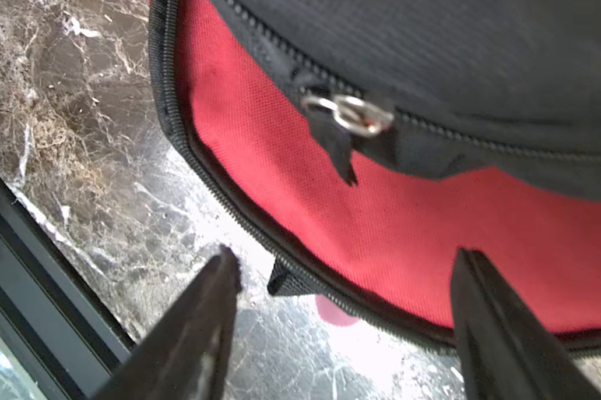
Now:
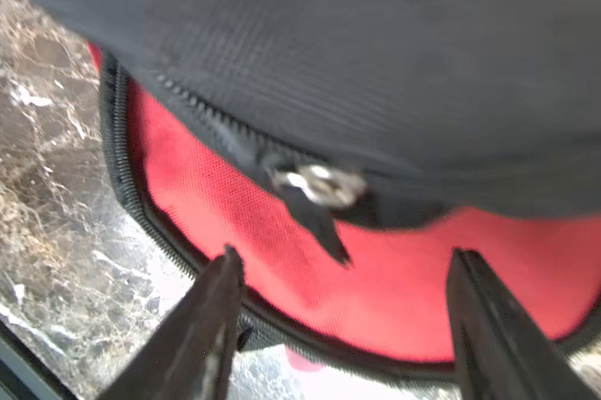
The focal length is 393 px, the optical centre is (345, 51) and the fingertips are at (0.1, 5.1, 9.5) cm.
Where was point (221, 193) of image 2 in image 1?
[265, 134]
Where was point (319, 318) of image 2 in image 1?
[358, 272]
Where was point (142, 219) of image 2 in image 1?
[186, 150]
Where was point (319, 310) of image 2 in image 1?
[359, 263]
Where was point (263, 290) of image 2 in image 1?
[303, 236]
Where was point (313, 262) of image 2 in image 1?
[357, 216]
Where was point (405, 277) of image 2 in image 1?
[451, 242]
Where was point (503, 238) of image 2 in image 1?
[560, 216]
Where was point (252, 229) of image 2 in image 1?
[296, 174]
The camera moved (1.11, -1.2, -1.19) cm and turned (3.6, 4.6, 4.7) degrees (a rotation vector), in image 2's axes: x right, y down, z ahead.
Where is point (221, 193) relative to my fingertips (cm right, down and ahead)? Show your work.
Same point in image 1: (265, 134)
Lens distortion: small, but non-square pixels can throw off triangulation
Estimated depth ≈ 17.6 cm
Right of the camera ≈ -5.6 cm
Down from the camera ≈ 6.0 cm
Offset = (right, down, depth) - fingertips = (-5.6, 6.0, 17.6) - (0.1, 5.1, 9.5) = (-5.7, 0.9, 8.1) cm
Would the fingertips close on that exact spot? no
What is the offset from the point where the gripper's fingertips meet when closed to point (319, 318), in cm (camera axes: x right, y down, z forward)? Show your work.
Same point in image 1: (358, 272)
Lens distortion: small
Corrected for the turn = (358, 272) rotated by (-3.6, -4.6, -4.7) degrees = (346, 305)
Shift in x = 346 - 319 = 27 px
Pixels from centre = 346 - 345 = 1 px
Depth = (focal length × move right - pixels from centre × move ahead) / shift = (393 × 1.11 - 1 × (-1.19)) / 27 = (436.23 - (-1.19)) / 27 = 437.42 / 27 = 16.2 cm
Right of the camera ≈ -1.1 cm
Down from the camera ≈ 10.3 cm
Offset = (right, down, depth) - fingertips = (-1.1, 10.3, 16.2) - (0.1, 5.1, 9.5) = (-1.2, 5.2, 6.7) cm
Would the fingertips close on that exact spot? no
